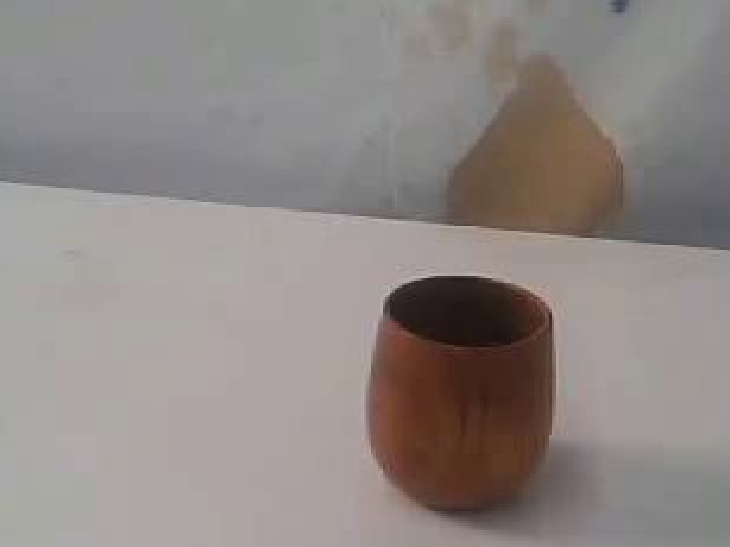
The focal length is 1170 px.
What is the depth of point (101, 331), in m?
0.58
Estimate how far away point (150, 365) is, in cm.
55.4
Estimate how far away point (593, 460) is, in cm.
50.1
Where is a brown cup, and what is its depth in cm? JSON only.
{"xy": [462, 362], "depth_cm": 42.0}
